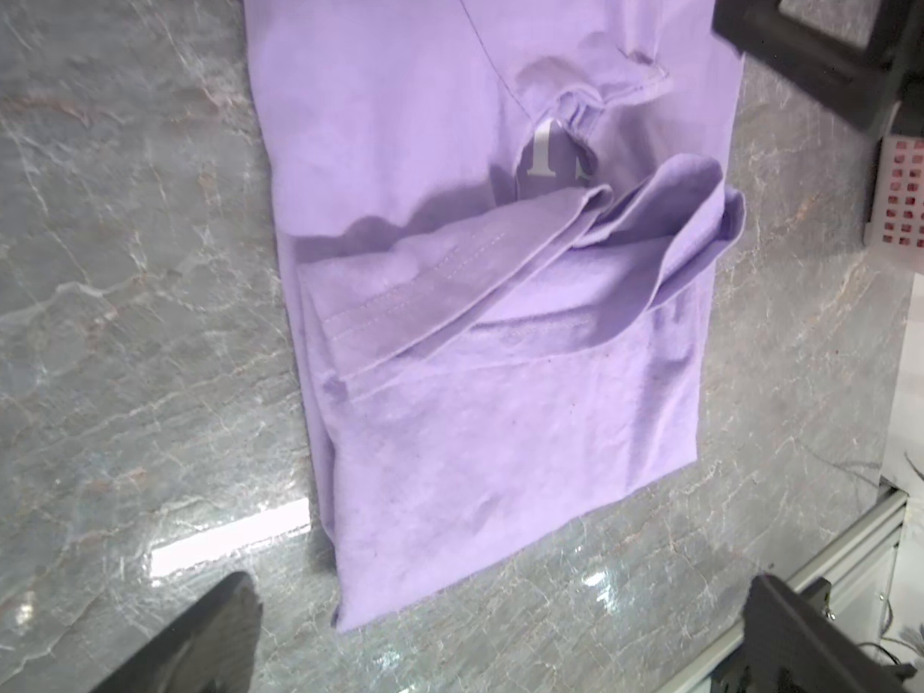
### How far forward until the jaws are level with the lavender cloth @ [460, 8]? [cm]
18.1 cm

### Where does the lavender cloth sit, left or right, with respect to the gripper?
Left

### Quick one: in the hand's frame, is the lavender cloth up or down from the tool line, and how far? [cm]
Up: 10.1 cm

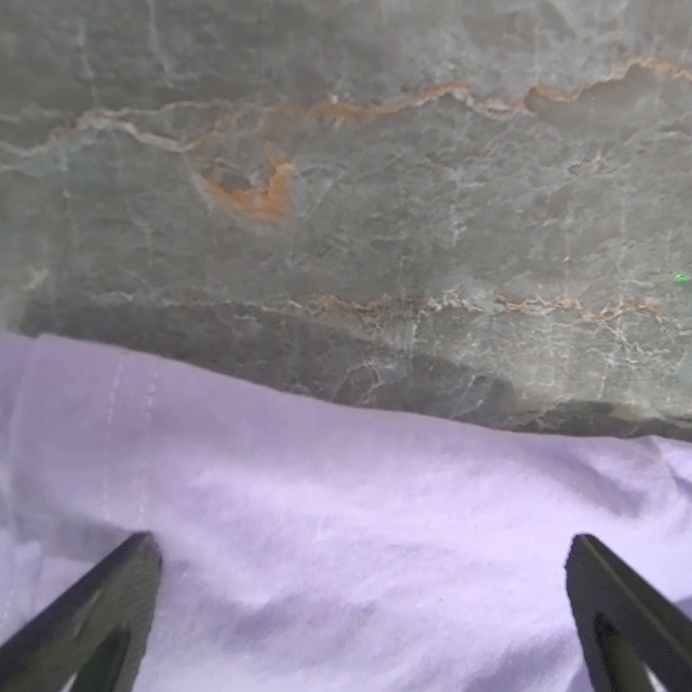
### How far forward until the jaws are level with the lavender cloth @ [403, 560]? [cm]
1.9 cm

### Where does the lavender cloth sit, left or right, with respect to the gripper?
Right

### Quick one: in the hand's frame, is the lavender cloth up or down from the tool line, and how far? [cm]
Down: 2.9 cm

